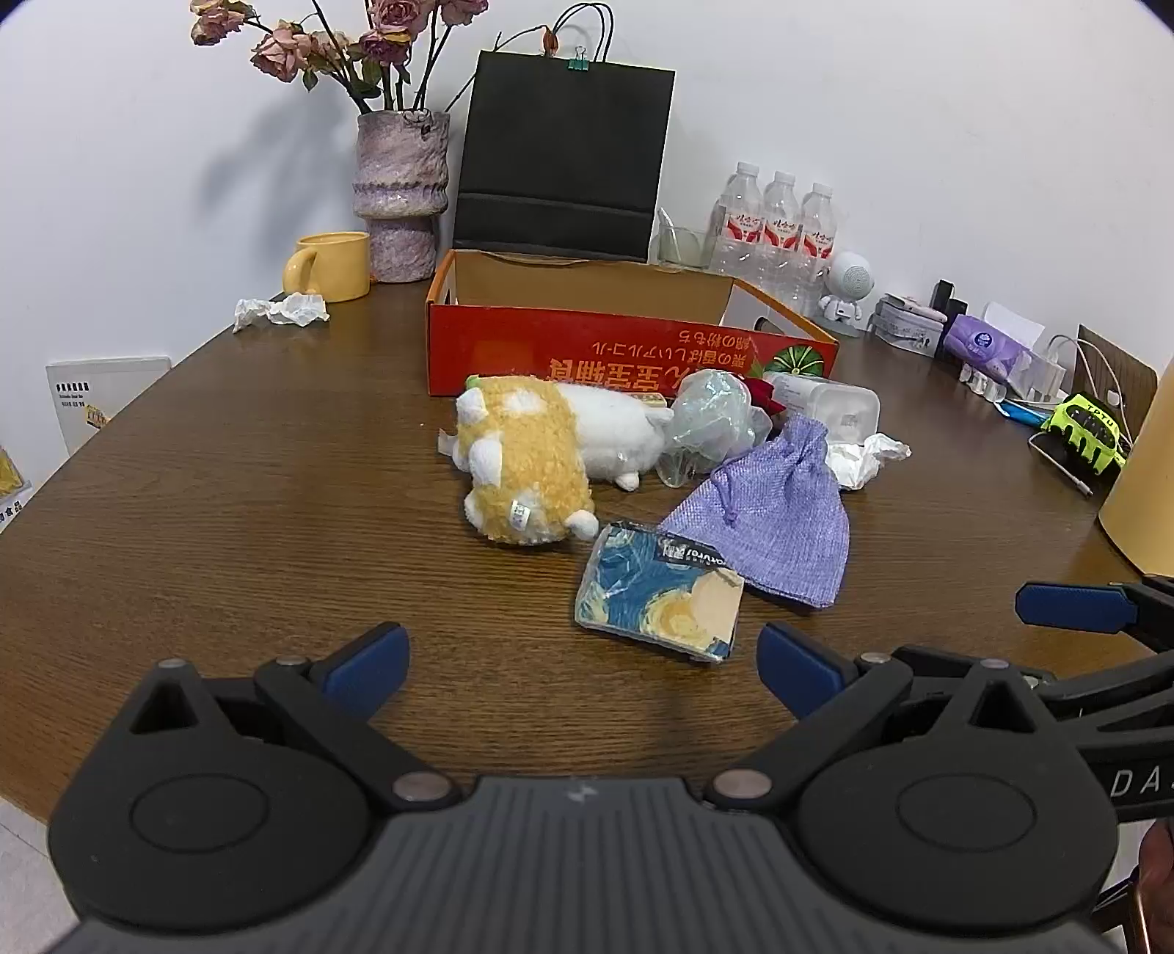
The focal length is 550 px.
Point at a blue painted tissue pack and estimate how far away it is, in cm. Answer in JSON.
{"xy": [660, 595], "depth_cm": 22.0}
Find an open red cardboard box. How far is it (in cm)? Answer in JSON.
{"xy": [624, 352], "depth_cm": 38.8}
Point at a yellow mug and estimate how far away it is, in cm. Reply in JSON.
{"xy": [330, 267], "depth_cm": 55.1}
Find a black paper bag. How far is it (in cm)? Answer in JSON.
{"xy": [560, 153], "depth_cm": 59.1}
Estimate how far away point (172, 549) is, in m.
0.221
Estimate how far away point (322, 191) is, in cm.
67.5
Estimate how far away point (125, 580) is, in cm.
19.7
